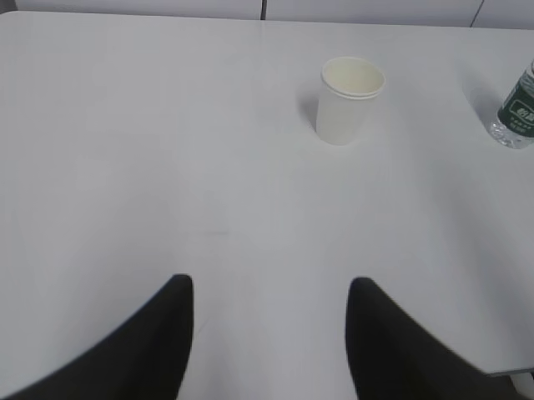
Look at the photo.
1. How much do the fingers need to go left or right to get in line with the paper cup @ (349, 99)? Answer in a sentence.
Relative to the jaws, the side-to-side position of the paper cup @ (349, 99) is 0.082 m to the right.
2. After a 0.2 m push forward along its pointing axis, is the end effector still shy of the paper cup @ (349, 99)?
yes
